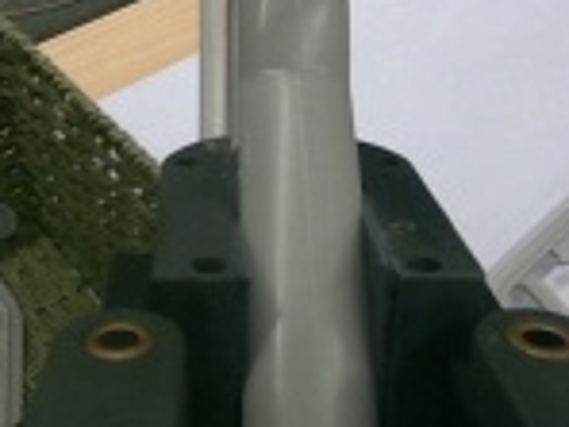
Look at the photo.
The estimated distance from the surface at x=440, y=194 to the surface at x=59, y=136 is 211 millimeters.
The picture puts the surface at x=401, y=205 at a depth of 93 millimeters.
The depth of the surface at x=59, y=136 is 326 millimeters.
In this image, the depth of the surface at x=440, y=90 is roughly 507 millimeters.
